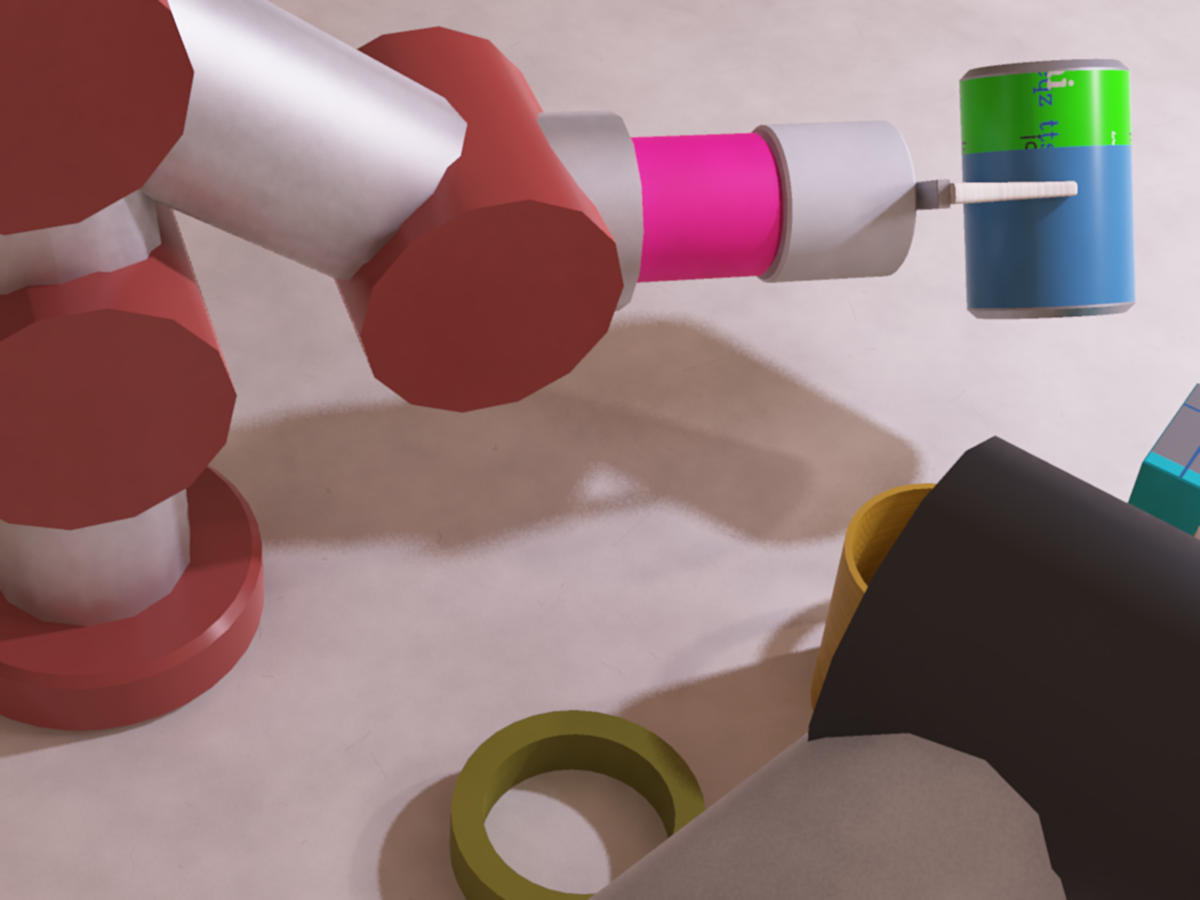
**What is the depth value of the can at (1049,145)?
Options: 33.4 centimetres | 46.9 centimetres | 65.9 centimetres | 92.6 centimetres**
92.6 centimetres

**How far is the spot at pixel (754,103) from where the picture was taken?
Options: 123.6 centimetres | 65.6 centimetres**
123.6 centimetres

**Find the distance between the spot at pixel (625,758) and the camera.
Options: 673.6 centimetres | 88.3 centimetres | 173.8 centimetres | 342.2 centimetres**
88.3 centimetres

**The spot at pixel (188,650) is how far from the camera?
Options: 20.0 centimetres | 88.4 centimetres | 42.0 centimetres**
88.4 centimetres

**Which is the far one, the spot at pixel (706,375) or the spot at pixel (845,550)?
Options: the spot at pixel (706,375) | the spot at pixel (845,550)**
the spot at pixel (706,375)

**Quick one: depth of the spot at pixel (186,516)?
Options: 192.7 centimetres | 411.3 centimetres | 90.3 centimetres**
90.3 centimetres

